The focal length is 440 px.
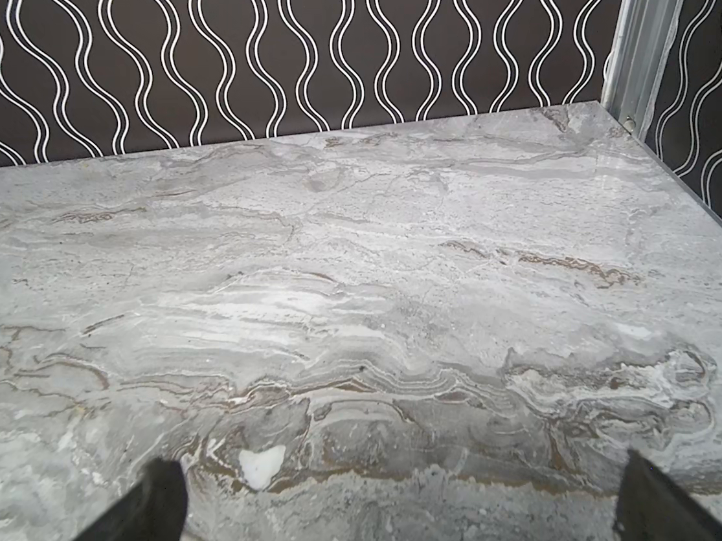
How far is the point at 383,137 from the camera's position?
0.417 meters

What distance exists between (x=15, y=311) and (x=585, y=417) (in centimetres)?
34.9

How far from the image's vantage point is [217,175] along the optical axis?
0.404 meters

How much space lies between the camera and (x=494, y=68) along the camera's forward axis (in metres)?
0.432

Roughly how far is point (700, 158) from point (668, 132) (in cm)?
5.4

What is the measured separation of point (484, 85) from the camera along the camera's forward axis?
444mm

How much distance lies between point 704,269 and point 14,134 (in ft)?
2.085

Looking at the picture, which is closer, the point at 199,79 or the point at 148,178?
the point at 148,178

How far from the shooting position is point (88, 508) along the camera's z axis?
0.703 ft

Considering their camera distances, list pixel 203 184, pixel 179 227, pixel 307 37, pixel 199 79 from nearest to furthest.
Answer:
pixel 179 227 < pixel 203 184 < pixel 307 37 < pixel 199 79

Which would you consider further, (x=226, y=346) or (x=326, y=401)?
(x=226, y=346)

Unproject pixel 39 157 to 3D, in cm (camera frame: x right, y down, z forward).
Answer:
(-34.4, -11.7, 50.4)

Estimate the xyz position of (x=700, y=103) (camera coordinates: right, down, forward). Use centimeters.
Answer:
(31.0, -14.2, 35.5)

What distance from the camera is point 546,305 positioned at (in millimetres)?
250

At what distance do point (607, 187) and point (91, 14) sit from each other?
479 mm

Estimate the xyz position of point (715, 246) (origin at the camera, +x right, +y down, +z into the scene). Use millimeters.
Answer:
(232, -14, 259)

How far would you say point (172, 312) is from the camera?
0.290 meters

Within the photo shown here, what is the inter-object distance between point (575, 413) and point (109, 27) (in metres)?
0.490

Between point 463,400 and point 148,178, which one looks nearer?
point 463,400

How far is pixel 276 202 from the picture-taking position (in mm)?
362

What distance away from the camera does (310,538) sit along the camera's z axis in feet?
0.622

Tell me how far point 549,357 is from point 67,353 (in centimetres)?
27.6

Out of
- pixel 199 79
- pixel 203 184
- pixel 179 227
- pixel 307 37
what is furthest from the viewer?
pixel 199 79
